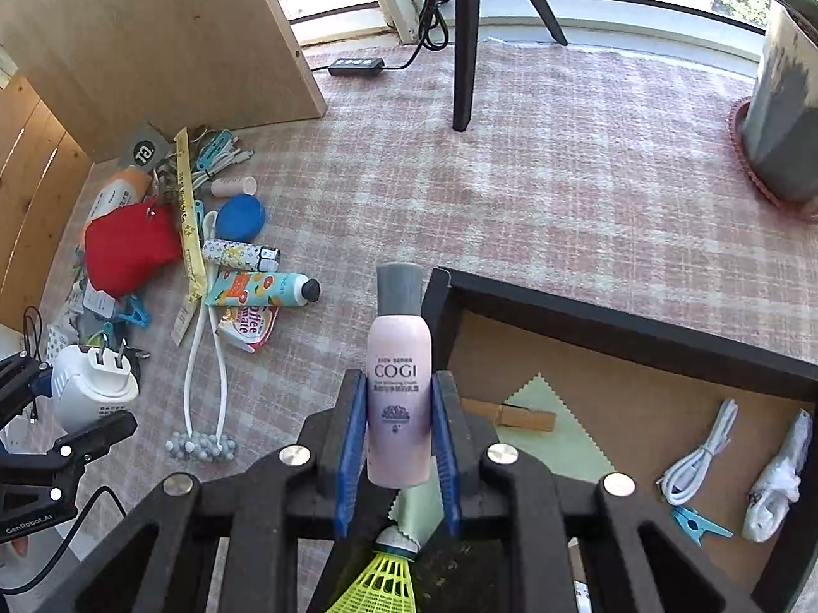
The estimated distance from the wooden clothespin at x=514, y=415 to the tabletop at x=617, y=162 is 204 millimeters.
From the image, the width of the pink bottle is estimated at 20 millimeters.
Looking at the tripod leg and the black tray, the one further back is the tripod leg.
Between the pink bottle and the wooden clothespin, the lens is nearest to the pink bottle.
The picture puts the tabletop at a depth of 258 millimeters.
From where the picture was taken, the yellow shuttlecock is about 166 millimeters away.
